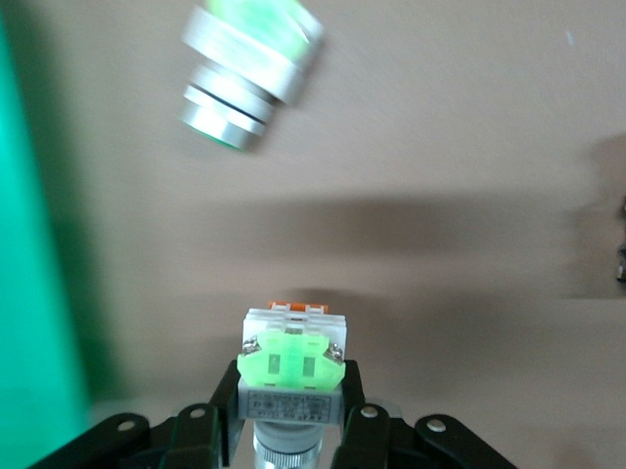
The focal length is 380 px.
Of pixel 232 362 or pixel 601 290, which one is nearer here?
pixel 232 362

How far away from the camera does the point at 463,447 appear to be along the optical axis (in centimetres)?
9.9

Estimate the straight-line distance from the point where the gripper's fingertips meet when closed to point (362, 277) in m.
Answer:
0.06

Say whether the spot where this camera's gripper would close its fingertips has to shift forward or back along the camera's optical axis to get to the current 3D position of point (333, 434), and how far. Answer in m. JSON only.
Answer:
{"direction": "forward", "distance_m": 0.048}

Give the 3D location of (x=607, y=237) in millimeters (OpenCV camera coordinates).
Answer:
(141, 0, 181)

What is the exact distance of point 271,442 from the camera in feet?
0.46

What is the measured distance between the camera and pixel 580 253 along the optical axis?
0.18m

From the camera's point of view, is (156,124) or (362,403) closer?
(362,403)

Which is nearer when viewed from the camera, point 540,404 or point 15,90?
point 15,90

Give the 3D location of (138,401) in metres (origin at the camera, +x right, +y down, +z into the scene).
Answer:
(-0.102, 0.094, 0.217)

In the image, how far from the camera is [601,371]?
0.647 ft

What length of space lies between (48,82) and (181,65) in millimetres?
65

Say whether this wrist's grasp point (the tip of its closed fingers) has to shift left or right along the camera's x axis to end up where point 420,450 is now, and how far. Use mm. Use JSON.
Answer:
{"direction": "right", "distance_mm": 39}

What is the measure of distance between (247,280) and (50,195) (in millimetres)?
109

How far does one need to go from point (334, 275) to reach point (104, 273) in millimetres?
122

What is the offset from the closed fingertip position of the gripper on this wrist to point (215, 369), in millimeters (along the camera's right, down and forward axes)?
(-45, 11, 45)

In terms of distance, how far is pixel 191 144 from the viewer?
7.19 inches

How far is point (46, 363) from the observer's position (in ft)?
0.59

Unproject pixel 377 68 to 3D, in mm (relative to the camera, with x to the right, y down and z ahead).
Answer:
(27, -76, 170)

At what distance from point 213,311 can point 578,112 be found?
0.657ft

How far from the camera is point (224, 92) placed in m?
0.15

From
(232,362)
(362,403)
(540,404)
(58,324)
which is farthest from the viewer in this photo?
(540,404)

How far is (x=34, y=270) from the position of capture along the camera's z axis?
170mm

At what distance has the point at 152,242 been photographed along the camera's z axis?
0.20m

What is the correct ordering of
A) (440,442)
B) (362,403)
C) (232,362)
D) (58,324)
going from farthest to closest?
(58,324) → (232,362) → (362,403) → (440,442)

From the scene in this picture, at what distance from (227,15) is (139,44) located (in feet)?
0.17

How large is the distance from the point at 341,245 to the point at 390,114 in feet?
0.22
